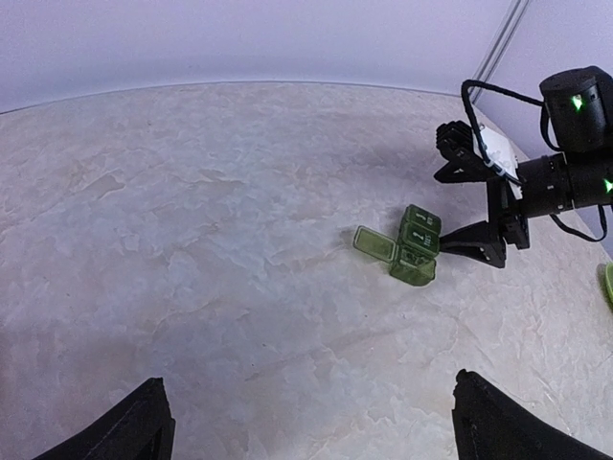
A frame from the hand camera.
Q1. How much distance separates the camera from the lid at (369, 241)? Tell me briefly.
A1. Approximately 32.1 cm.

Q2. How far must I translate sideways so my jaws align with the lid at (369, 241)? Tell me briefly.
A2. 5.9 cm to the right.

